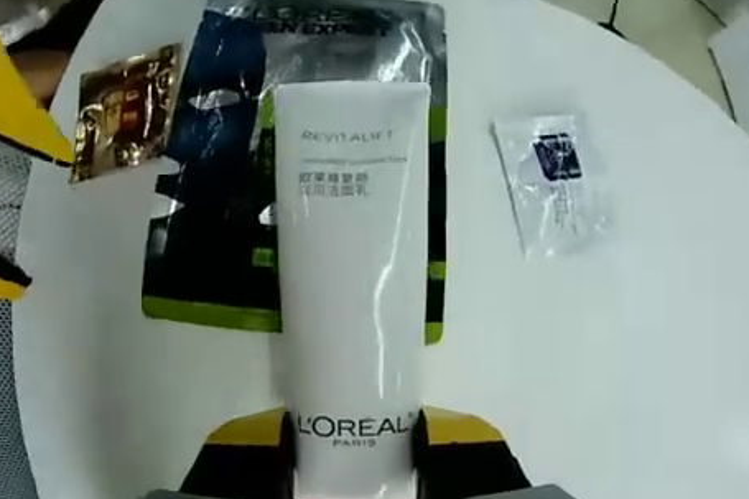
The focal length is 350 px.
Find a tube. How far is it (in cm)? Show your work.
Location: (349, 139)
Endpoints: (280, 295), (423, 295)
Span in the image = 423 − 280 = 143 px
Real span ≈ 4.7 cm
Distance from the camera = focal length × real span / span in the image = 350 × 4.7 / 143 = 11.5 cm
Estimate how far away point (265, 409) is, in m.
0.123
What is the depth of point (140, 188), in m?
0.127
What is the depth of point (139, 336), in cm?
12.3
